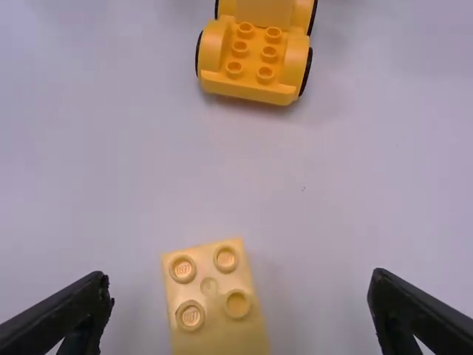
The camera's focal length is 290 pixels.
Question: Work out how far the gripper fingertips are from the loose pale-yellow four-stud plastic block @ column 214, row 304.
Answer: Roughly 13 millimeters.

